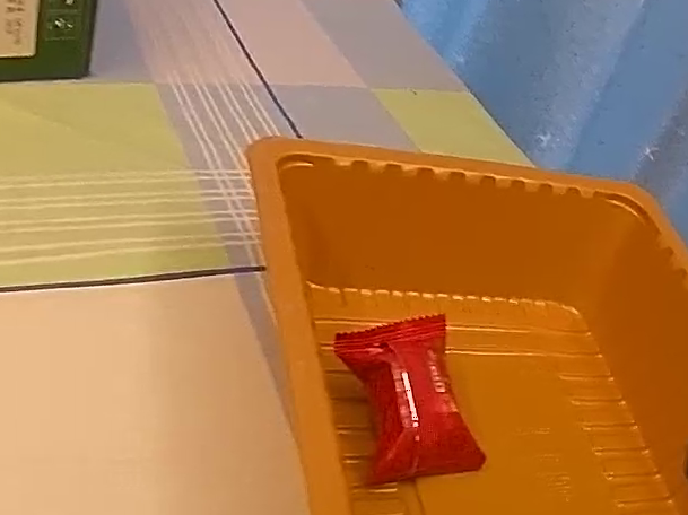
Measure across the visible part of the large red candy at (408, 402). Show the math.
True size ≈ 6.4 cm
Edge pixels: (386, 325), (429, 475)
Size in pixels = √((429 - 386)² + (475 - 325)²) = 156 px
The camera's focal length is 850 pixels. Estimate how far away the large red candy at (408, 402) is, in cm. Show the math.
Distance from the camera = focal length · true size / size in pixels = 850 · 6.4 / 156 = 34.9 cm
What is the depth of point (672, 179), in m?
1.019
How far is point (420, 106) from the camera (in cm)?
56.2
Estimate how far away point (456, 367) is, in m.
0.389
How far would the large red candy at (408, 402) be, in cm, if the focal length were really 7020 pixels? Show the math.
Distance from the camera = focal length · true size / size in pixels = 7020 · 6.4 / 156 = 288.0 cm
